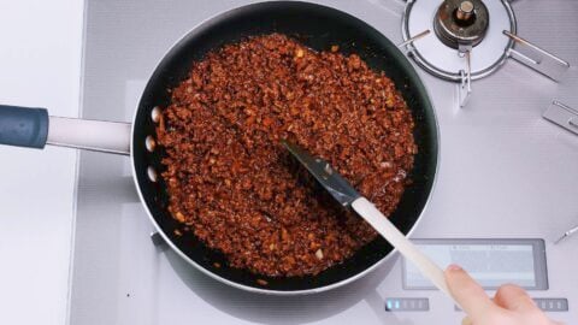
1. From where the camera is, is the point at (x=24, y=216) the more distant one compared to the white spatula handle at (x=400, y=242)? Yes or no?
Yes.
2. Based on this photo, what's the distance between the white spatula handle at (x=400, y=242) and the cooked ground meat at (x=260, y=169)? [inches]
7.0 inches.
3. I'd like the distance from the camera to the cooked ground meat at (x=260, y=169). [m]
1.007 metres.
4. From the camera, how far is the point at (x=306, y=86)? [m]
1.032 metres.
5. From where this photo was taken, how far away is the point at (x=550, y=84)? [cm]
109.1 centimetres.
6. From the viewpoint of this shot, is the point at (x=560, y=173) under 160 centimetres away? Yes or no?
Yes.
